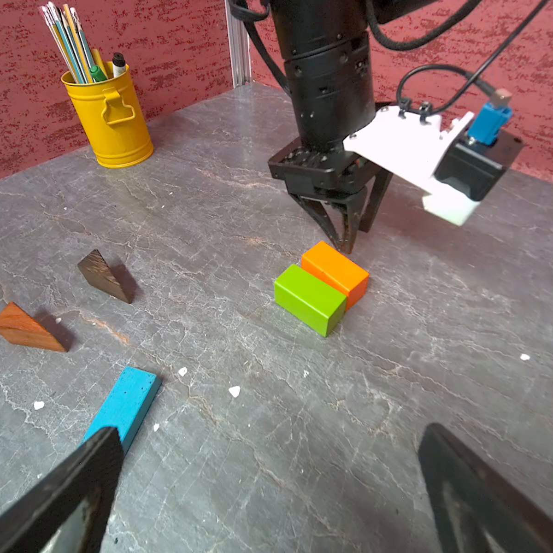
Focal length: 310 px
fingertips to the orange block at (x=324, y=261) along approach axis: 20.7 cm
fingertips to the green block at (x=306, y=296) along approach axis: 17.2 cm
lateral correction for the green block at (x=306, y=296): Right
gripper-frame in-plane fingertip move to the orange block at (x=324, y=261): 5.4 cm to the right and 3.8 cm down
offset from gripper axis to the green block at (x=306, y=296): 3.3 cm to the right and 5.2 cm down
